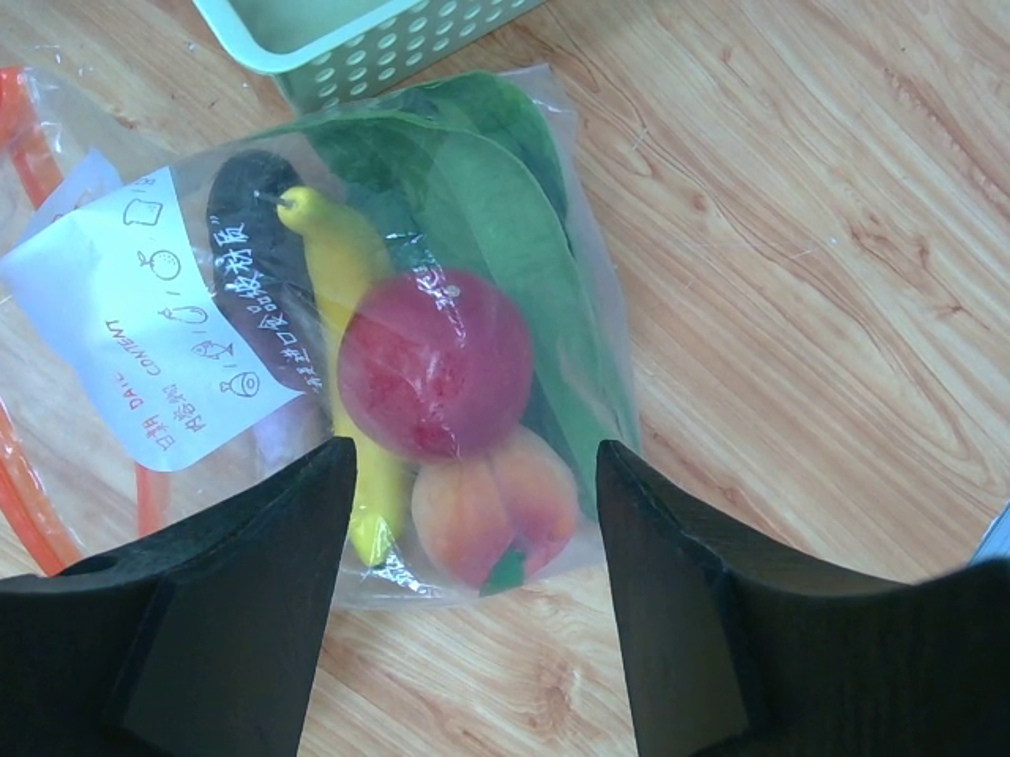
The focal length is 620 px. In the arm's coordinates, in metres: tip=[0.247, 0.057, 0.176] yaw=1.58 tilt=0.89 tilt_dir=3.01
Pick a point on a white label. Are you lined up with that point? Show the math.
White label: pixel (106, 283)
Going straight down, the gripper lands at: (447, 432)
Gap right in the image ≈ -0.103 m
Gap up in the image ≈ 0.047 m
Image right, in the arm's axes = (cos(yaw), sin(yaw)) = (cos(1.58), sin(1.58)) = (-0.009, 1.000)
Image up, in the arm's axes = (-sin(yaw), cos(yaw)) = (-1.000, -0.009)
Move = gap right * image right + gap up * image up = -0.103 * (-0.009, 1.000) + 0.047 * (-1.000, -0.009) = (-0.046, -0.103) m
Target = tip + move = (0.247, 0.057) + (-0.046, -0.103) = (0.201, -0.046) m
Length of the move = sqrt((-0.046)^2 + (-0.103)^2) = 0.113 m
Lined up (within 0.02 m)? 0.113 >= 0.02, so no
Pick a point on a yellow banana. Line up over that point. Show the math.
Yellow banana: pixel (344, 251)
Going straight down, the gripper lands at: (447, 432)
Gap right in the image ≈ -0.036 m
Gap up in the image ≈ 0.066 m
Image right, in the arm's axes = (cos(yaw), sin(yaw)) = (cos(1.58), sin(1.58)) = (-0.009, 1.000)
Image up, in the arm's axes = (-sin(yaw), cos(yaw)) = (-1.000, -0.009)
Move = gap right * image right + gap up * image up = -0.036 * (-0.009, 1.000) + 0.066 * (-1.000, -0.009) = (-0.066, -0.037) m
Target = tip + move = (0.247, 0.057) + (-0.066, -0.037) = (0.181, 0.020) m
Length of the move = sqrt((-0.066)^2 + (-0.037)^2) = 0.076 m
Lined up before the move (within 0.02 m)? 0.076 >= 0.02, so no
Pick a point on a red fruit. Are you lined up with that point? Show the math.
Red fruit: pixel (436, 350)
Going straight down, the gripper lands at: (447, 432)
Gap right in the image ≈ -0.004 m
Gap up in the image ≈ 0.029 m
Image right, in the arm's axes = (cos(yaw), sin(yaw)) = (cos(1.58), sin(1.58)) = (-0.009, 1.000)
Image up, in the arm's axes = (-sin(yaw), cos(yaw)) = (-1.000, -0.009)
Move = gap right * image right + gap up * image up = -0.004 * (-0.009, 1.000) + 0.029 * (-1.000, -0.009) = (-0.029, -0.004) m
Target = tip + move = (0.247, 0.057) + (-0.029, -0.004) = (0.218, 0.053) m
Length of the move = sqrt((-0.029)^2 + (-0.004)^2) = 0.029 m
Lined up (within 0.02 m)? 0.029 >= 0.02, so no
